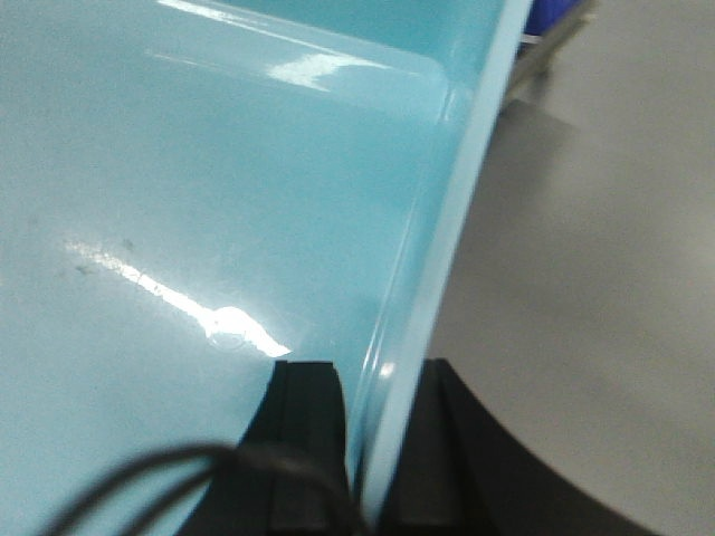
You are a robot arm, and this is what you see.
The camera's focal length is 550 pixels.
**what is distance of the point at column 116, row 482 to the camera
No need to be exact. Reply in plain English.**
From the look of it, the point at column 116, row 482 is 17 centimetres from the camera.

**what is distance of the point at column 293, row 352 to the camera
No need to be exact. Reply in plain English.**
From the look of it, the point at column 293, row 352 is 16 centimetres from the camera.

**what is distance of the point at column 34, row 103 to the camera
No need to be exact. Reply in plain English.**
From the look of it, the point at column 34, row 103 is 19 centimetres from the camera.

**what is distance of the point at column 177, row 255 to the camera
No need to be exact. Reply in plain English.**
From the look of it, the point at column 177, row 255 is 17 centimetres from the camera.

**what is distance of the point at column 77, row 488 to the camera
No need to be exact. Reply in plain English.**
From the look of it, the point at column 77, row 488 is 16 centimetres from the camera.

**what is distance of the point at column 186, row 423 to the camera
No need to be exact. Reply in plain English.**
From the look of it, the point at column 186, row 423 is 16 centimetres from the camera.

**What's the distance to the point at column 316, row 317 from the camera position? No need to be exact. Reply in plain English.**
The point at column 316, row 317 lies at roughly 16 centimetres from the camera.

